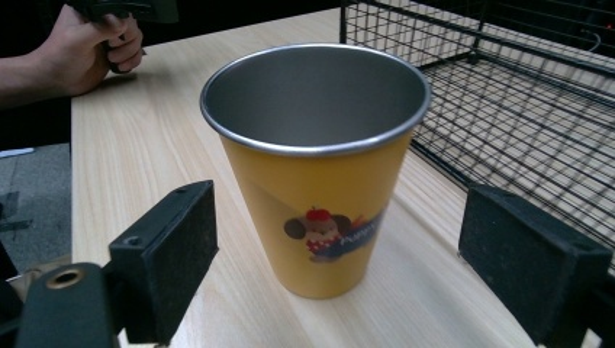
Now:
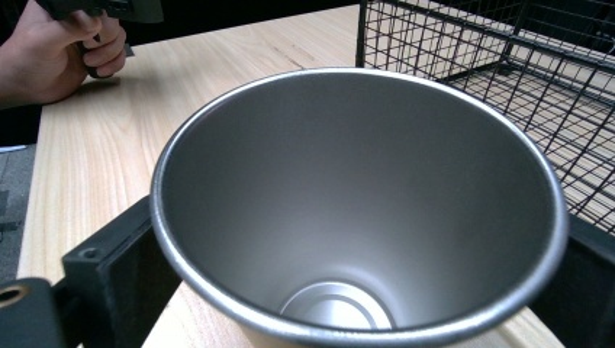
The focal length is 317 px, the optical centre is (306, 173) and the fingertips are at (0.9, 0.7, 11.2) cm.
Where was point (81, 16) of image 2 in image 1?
[111, 18]
